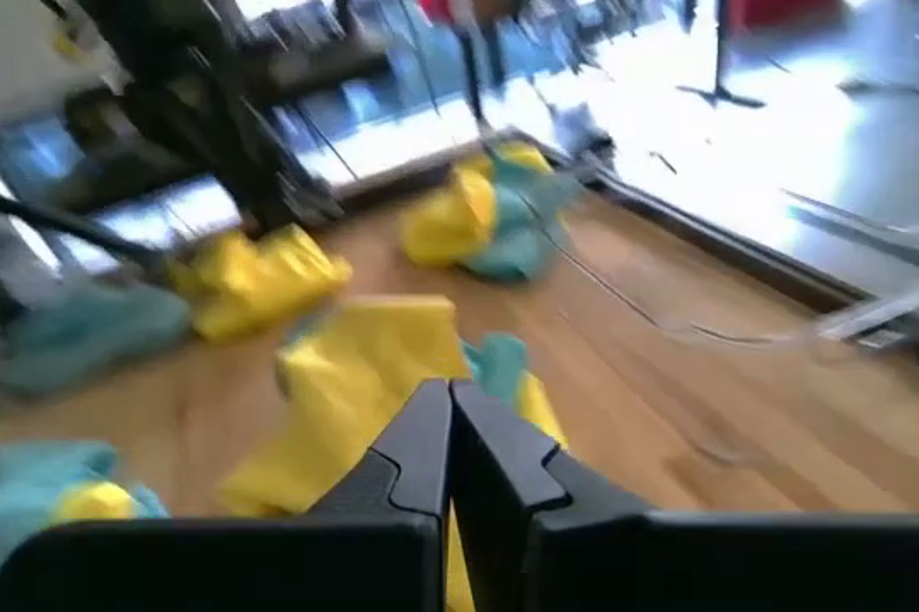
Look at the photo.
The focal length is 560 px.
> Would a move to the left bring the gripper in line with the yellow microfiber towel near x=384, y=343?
yes
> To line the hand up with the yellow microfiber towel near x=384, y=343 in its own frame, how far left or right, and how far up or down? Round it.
left 2 centimeters and down 10 centimeters
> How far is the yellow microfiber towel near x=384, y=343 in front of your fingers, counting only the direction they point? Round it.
about 25 centimeters
